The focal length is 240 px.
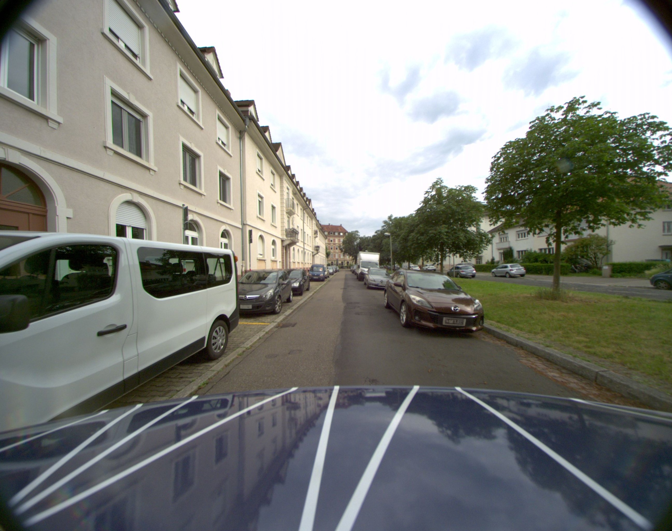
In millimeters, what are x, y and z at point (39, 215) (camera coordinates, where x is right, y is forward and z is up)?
(-6400, 5070, 1126)

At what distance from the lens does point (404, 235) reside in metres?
19.2

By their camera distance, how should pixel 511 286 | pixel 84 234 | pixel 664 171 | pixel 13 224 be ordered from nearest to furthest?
pixel 13 224
pixel 84 234
pixel 664 171
pixel 511 286

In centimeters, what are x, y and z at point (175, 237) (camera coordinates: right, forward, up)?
(-610, 890, 116)

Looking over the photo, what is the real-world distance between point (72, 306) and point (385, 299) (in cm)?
755

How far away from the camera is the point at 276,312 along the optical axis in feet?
26.1

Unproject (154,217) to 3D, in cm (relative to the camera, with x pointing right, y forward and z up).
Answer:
(-615, 793, 171)

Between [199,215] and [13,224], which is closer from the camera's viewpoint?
[13,224]

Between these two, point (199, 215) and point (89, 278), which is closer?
point (89, 278)

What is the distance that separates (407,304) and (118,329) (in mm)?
4854

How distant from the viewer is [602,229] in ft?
78.0

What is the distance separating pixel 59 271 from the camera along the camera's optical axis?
1998 mm

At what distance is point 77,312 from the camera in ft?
7.02

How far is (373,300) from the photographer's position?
9.01m

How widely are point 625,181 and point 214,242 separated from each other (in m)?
16.4

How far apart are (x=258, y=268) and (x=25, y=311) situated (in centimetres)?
1516

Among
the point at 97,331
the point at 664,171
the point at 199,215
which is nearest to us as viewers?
the point at 97,331

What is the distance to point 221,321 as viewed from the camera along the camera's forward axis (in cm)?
420

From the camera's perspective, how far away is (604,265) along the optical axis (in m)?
20.0

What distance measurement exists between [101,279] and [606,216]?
47.7ft

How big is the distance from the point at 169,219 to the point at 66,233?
132 inches

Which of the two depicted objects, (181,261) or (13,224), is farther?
(13,224)

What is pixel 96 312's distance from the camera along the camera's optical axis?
220 cm
